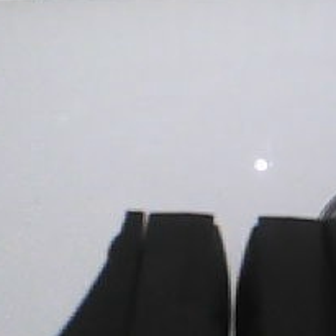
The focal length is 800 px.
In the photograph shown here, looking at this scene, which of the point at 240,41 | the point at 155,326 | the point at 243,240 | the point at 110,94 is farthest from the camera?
the point at 240,41

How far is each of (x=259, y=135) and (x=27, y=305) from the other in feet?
0.768

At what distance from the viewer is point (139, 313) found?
0.293ft

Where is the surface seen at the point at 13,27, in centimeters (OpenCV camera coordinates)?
(-15.4, -14.2, 81.4)

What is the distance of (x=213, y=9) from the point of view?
835 mm

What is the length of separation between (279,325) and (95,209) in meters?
0.491

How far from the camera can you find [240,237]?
0.546 metres

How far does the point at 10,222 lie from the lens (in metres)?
0.570

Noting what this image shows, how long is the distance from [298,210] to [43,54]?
320 millimetres

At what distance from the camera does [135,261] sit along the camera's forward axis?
3.90 inches

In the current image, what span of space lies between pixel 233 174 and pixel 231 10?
0.288 m

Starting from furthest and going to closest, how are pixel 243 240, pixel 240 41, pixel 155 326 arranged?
pixel 240 41, pixel 243 240, pixel 155 326

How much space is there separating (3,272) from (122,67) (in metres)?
0.269

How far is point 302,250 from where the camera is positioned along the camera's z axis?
0.337 ft

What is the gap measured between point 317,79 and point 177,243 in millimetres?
628

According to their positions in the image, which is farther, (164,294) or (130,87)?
(130,87)

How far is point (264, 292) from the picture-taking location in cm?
9.5

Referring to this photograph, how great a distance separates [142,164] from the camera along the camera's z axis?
61.8 centimetres

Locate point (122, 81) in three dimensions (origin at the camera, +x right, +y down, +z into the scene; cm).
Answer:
(-4.1, -7.8, 72.1)

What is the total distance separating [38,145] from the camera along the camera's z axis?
644 mm

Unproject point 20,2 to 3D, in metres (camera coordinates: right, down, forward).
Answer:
(-0.157, -0.176, 0.861)

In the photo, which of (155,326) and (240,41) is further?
(240,41)
